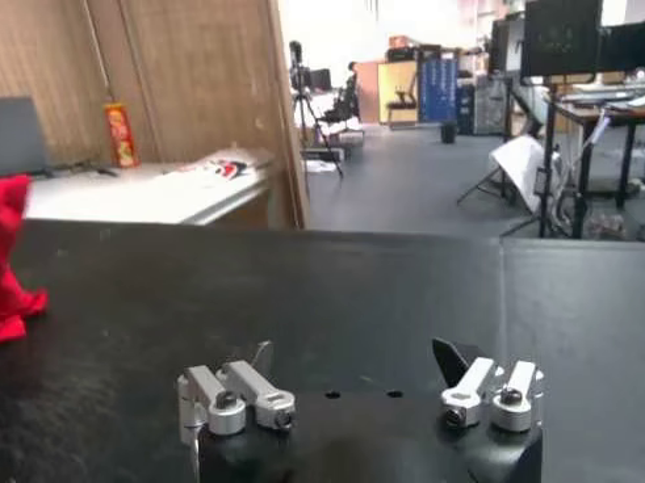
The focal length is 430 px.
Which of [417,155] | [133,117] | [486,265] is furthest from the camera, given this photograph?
[417,155]

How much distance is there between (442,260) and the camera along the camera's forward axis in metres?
0.542

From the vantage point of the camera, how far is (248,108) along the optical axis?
151.8 cm

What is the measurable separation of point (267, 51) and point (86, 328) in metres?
1.210

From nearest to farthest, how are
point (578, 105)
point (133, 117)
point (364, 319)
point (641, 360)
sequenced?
point (641, 360) → point (364, 319) → point (133, 117) → point (578, 105)

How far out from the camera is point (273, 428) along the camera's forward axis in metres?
0.146

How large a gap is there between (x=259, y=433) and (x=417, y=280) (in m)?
0.382

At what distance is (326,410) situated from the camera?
6.14 inches

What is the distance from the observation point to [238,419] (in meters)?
0.145

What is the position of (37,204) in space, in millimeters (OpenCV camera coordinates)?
(-721, -94, 1106)

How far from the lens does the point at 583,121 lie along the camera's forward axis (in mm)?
1894

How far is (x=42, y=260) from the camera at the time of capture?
2.254 ft

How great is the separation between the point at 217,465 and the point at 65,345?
0.395 metres

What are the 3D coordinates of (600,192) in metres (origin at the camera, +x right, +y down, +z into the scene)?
(2.006, -0.354, 3.045)

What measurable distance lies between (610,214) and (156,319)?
301.5cm

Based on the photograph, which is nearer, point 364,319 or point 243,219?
point 364,319

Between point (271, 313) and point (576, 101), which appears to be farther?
point (576, 101)

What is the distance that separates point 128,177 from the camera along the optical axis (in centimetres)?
131.1

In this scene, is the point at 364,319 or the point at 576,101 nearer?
the point at 364,319

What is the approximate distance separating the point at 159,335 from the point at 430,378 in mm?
280

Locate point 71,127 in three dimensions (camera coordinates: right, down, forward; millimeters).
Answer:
(-1049, -474, 1830)

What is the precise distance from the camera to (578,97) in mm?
2327

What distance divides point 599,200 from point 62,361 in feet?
11.331
